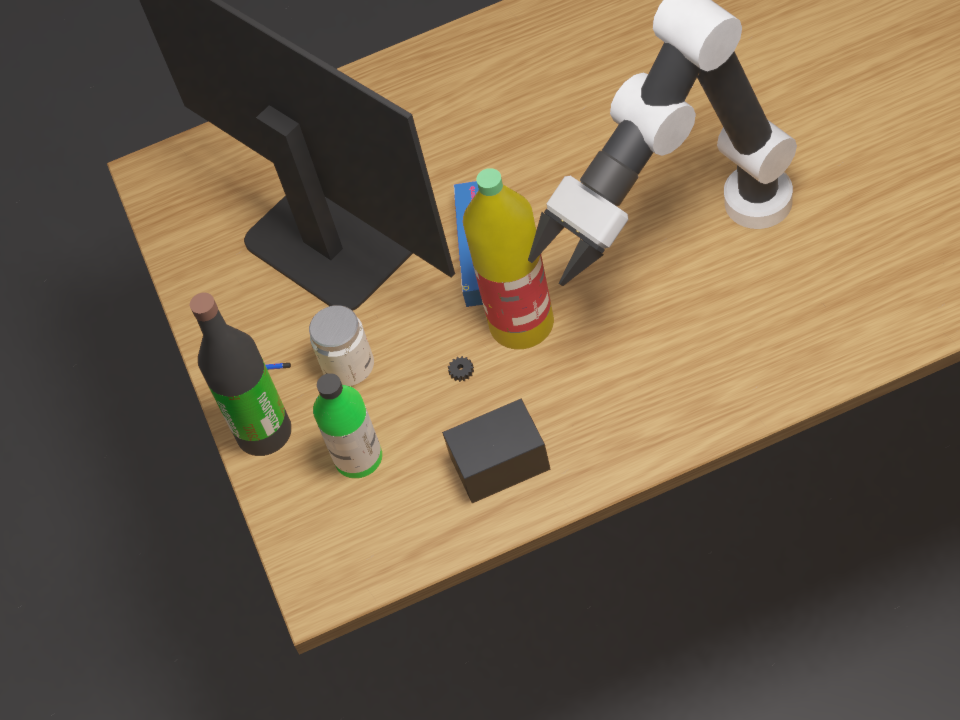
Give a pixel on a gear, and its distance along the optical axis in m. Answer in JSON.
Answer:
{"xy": [464, 368], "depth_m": 2.397}

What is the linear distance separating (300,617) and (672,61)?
2.670 ft

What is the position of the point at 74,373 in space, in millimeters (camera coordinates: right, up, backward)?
(-766, -26, -3426)

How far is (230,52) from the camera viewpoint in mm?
2303

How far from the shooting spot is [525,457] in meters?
2.259

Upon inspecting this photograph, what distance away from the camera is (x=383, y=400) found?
2401 mm

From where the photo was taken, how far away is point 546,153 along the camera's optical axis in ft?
8.493

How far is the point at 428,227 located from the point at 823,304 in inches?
21.12

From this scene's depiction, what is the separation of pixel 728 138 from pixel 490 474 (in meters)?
0.545

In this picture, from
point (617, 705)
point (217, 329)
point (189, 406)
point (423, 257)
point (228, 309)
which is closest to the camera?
point (217, 329)

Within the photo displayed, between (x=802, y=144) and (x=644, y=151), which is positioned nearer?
(x=644, y=151)

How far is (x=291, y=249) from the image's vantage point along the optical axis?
2.549 m

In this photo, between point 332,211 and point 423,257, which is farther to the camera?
point 332,211

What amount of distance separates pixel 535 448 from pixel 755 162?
47.5 cm

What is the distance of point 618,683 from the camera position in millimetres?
2930

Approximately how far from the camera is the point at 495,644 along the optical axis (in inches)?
118.05

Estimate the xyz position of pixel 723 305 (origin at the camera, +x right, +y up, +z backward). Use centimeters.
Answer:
(32.3, 7.2, -240.4)

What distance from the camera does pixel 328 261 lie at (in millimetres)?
2528
